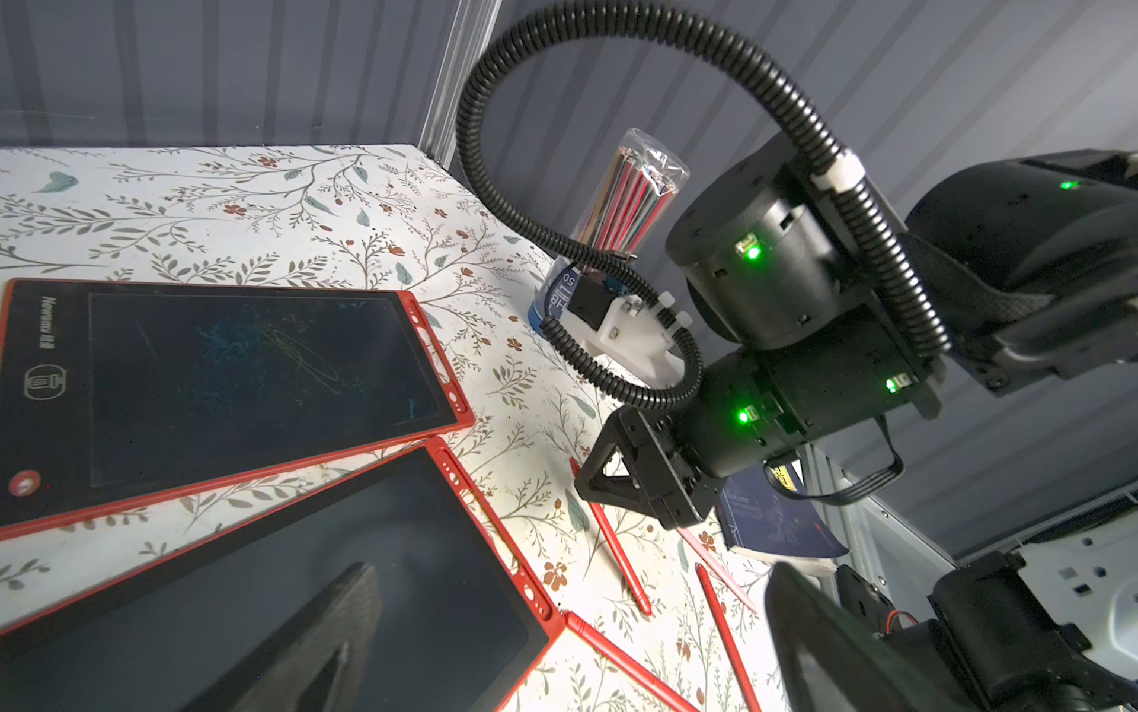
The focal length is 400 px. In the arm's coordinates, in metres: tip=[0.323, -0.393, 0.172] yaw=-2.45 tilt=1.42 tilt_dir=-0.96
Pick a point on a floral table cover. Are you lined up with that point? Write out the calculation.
Floral table cover: at (290, 216)
Spot straight below the gripper: below the image
Gap right in the image ≈ -0.210 m
Gap up in the image ≈ 0.311 m
Image right, in the arm's axes = (cos(yaw), sin(yaw)) = (cos(-2.45), sin(-2.45)) = (-0.770, -0.638)
Image up, in the arm's axes = (-sin(yaw), cos(yaw)) = (0.638, -0.770)
Move = gap right × image right + gap up × image up = -0.210 × (-0.770, -0.638) + 0.311 × (0.638, -0.770) = (0.360, -0.105) m
Goal = tip + move = (0.323, -0.393) + (0.360, -0.105) = (0.683, -0.498) m
Length of the move = √(0.360² + (-0.105)²) = 0.375 m
Lined up (within 0.02 m)? 0.375 ≥ 0.02, so no
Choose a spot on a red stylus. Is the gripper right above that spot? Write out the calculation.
Red stylus: at (578, 626)
Spot straight below the gripper: below the image
Gap right in the image ≈ 0.087 m
Gap up in the image ≈ 0.058 m
Image right, in the arm's axes = (cos(yaw), sin(yaw)) = (cos(-2.45), sin(-2.45)) = (-0.770, -0.638)
Image up, in the arm's axes = (-sin(yaw), cos(yaw)) = (0.638, -0.770)
Move = gap right × image right + gap up × image up = 0.087 × (-0.770, -0.638) + 0.058 × (0.638, -0.770) = (-0.030, -0.100) m
Goal = tip + move = (0.323, -0.393) + (-0.030, -0.100) = (0.293, -0.493) m
Length of the move = √((-0.030)² + (-0.100)²) = 0.104 m
Lined up (within 0.02 m)? 0.104 ≥ 0.02, so no
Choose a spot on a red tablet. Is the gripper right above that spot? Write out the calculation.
Red tablet: at (172, 389)
Spot straight below the gripper: below the image
Gap right in the image ≈ -0.171 m
Gap up in the image ≈ 0.120 m
Image right, in the arm's axes = (cos(yaw), sin(yaw)) = (cos(-2.45), sin(-2.45)) = (-0.770, -0.638)
Image up, in the arm's axes = (-sin(yaw), cos(yaw)) = (0.638, -0.770)
Move = gap right × image right + gap up × image up = -0.171 × (-0.770, -0.638) + 0.120 × (0.638, -0.770) = (0.208, 0.017) m
Goal = tip + move = (0.323, -0.393) + (0.208, 0.017) = (0.531, -0.376) m
Length of the move = √(0.208² + 0.017²) = 0.209 m
Lined up (within 0.02 m)? 0.209 ≥ 0.02, so no
